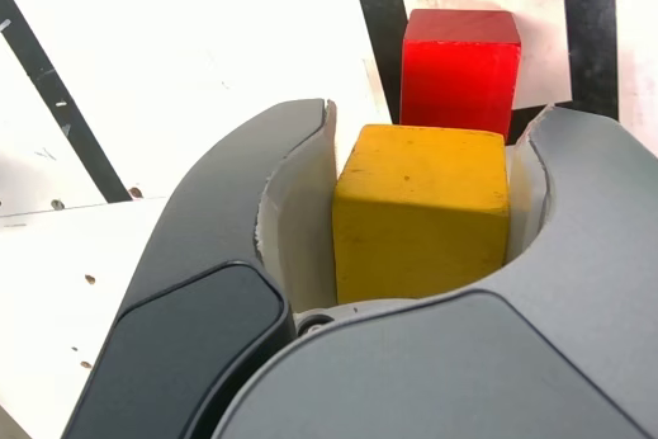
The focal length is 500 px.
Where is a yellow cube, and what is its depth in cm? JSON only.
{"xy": [407, 234], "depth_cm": 10.8}
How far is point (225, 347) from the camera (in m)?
0.06
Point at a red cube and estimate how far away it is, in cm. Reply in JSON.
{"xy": [460, 52], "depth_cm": 16.9}
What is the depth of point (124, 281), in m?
0.35
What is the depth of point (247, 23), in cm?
22.6
